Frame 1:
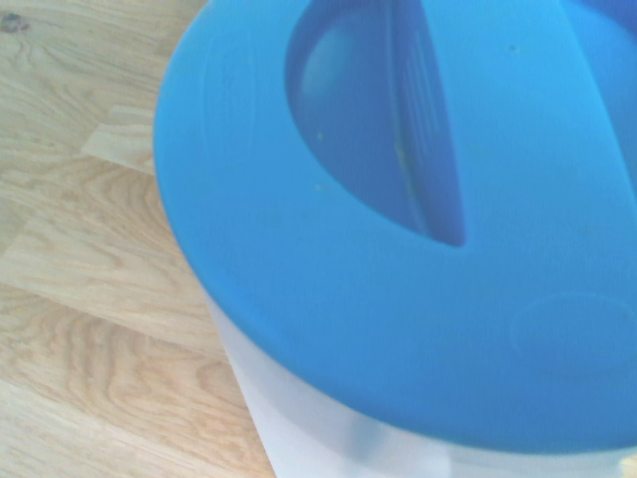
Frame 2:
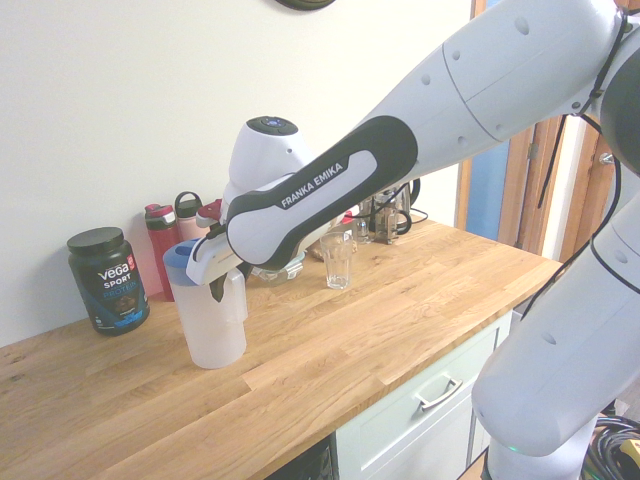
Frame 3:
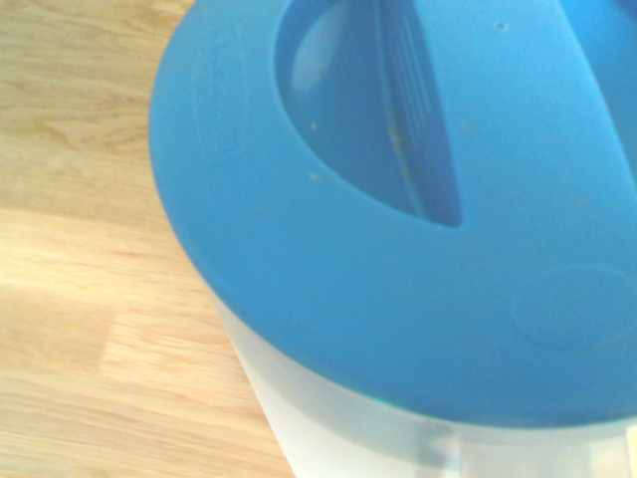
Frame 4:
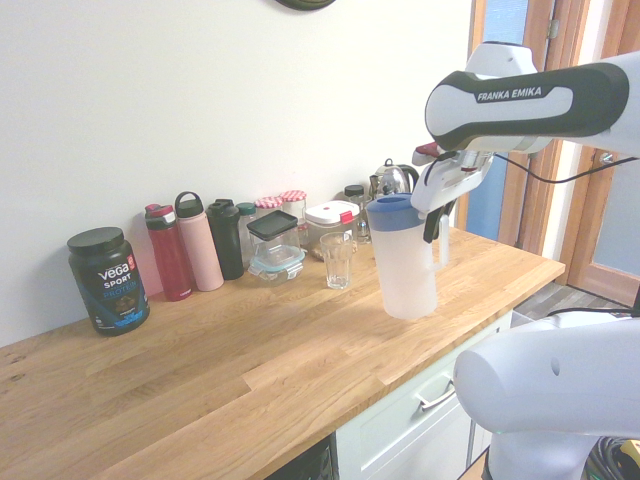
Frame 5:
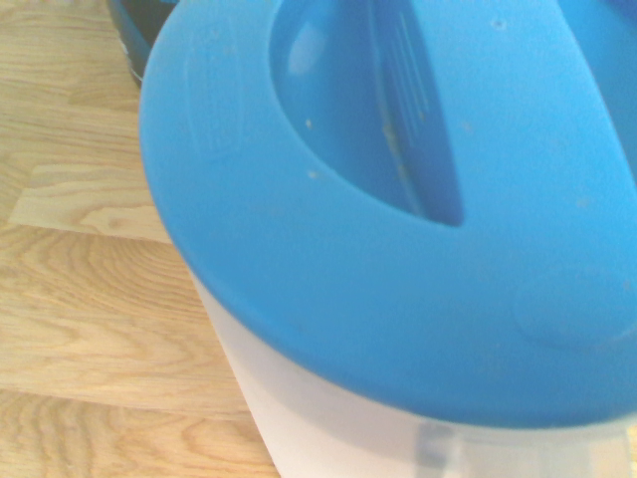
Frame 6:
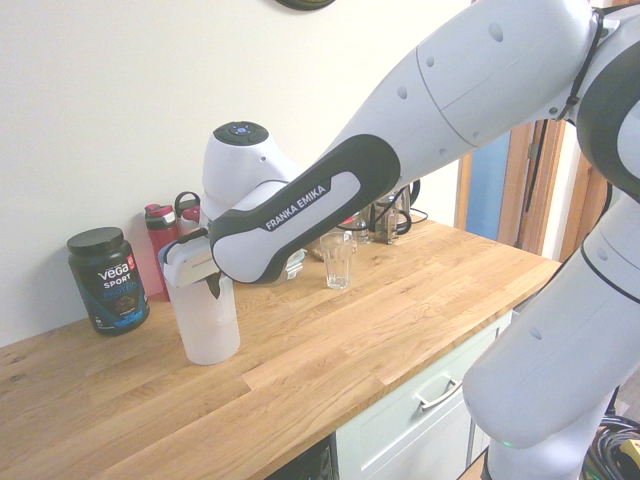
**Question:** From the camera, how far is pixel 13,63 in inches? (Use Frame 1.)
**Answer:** 18.9 in or so.

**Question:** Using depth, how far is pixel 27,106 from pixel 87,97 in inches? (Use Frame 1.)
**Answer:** They're about 1.7 in apart.

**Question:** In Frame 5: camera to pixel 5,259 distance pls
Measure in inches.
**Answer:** Close to 15.4 in.

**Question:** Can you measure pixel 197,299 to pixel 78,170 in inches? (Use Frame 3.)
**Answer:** Best guess: 5.3 in.

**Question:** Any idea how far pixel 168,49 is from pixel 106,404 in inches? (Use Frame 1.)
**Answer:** It's about 11.4 in.

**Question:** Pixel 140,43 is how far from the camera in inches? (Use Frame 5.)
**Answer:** That's 15.2 in.

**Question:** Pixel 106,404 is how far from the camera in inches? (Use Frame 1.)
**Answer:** Somewhere near 13.4 in.

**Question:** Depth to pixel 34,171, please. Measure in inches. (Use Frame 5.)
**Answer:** About 16.9 in.

